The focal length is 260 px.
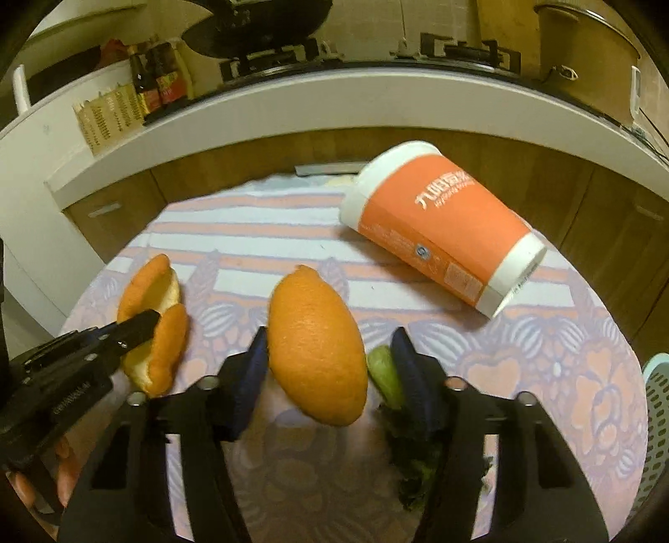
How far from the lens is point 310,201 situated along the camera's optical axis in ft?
0.711

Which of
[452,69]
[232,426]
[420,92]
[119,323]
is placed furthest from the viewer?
[452,69]

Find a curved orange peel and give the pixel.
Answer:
(314,342)

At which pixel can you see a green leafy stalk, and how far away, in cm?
(385,376), 11.3 cm

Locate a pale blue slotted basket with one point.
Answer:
[657,401]

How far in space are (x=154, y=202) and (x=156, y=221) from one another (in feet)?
0.350

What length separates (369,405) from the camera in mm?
114

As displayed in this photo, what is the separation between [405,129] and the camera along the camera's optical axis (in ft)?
0.672

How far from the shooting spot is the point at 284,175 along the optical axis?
0.258 metres

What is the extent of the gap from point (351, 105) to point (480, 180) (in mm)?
155

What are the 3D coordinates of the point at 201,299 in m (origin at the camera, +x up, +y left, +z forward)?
(-0.020, 0.096, 0.168)

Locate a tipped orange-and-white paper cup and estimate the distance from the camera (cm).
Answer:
(443, 233), 12.1 cm

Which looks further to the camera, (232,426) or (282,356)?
(282,356)

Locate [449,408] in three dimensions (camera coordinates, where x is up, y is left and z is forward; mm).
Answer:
(-44, -38, 69)

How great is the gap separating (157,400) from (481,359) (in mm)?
151

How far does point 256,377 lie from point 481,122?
0.824 feet

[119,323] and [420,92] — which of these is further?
[420,92]

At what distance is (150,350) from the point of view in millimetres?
130

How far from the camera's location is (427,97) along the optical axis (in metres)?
0.169

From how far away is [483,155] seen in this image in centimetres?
20.9

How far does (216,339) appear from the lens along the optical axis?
147 mm
